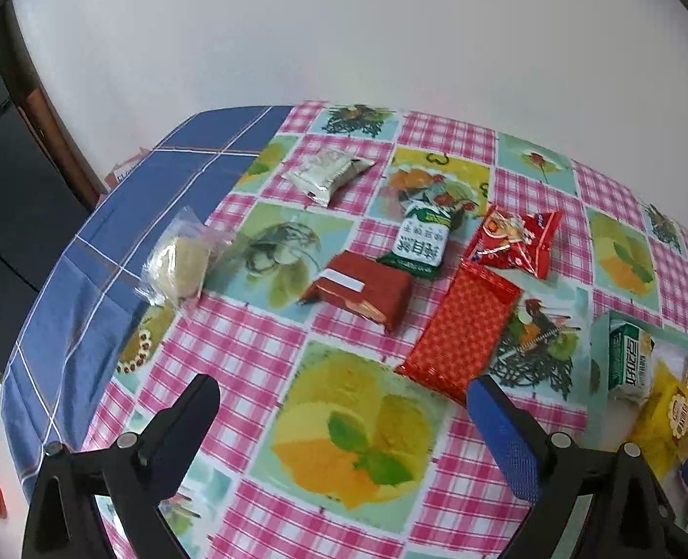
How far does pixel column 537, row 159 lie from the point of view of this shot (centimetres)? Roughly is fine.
31 cm
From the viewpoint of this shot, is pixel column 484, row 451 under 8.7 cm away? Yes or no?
No
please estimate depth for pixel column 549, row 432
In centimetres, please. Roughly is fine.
17 cm
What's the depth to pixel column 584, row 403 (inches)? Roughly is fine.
7 in
